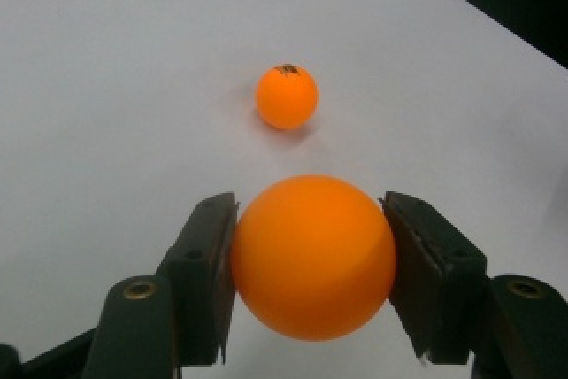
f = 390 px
[request] Across, is the small orange ball bigger than 0.8 inches? Answer yes or no.
[reply] yes
[request] How much distance separates the camera from the small orange ball? Round it. Tell me briefly.
[reply] Around 3 inches.
